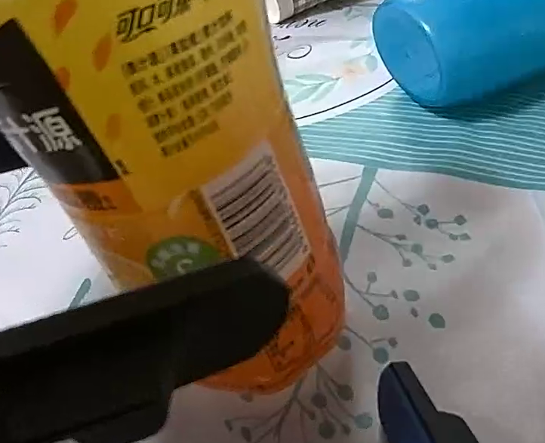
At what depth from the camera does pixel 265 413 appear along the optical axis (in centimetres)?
13.3

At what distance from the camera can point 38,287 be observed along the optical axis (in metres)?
0.198

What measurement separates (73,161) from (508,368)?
0.129 meters

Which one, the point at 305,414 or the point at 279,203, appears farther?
the point at 305,414

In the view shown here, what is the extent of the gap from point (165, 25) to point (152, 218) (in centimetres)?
3.5

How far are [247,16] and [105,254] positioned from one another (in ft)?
0.181

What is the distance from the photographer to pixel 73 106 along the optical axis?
0.062 metres

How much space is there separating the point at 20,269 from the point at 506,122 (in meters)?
0.250

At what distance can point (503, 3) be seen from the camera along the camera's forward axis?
0.174 metres

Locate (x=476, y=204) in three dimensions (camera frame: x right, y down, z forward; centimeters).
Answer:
(8.0, -0.8, 16.8)

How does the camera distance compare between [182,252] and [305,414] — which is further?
[305,414]

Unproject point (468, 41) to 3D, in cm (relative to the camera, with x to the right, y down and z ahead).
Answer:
(8.2, -7.6, 17.2)

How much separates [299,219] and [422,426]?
0.053 metres

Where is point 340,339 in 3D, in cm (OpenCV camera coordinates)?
(2.2, 3.8, 14.5)

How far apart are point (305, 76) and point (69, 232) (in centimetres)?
15.7

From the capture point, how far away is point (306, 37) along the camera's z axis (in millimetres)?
297

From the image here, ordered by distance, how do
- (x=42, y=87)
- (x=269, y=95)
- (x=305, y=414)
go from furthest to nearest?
(x=305, y=414) > (x=269, y=95) > (x=42, y=87)

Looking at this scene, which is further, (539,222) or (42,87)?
(539,222)

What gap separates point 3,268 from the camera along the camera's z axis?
21.5cm

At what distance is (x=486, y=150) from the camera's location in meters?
0.186

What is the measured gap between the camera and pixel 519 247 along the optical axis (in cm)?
15.0

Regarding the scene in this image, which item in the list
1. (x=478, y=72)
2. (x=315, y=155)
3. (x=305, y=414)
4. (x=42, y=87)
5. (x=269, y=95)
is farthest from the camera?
(x=315, y=155)

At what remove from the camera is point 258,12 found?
74mm
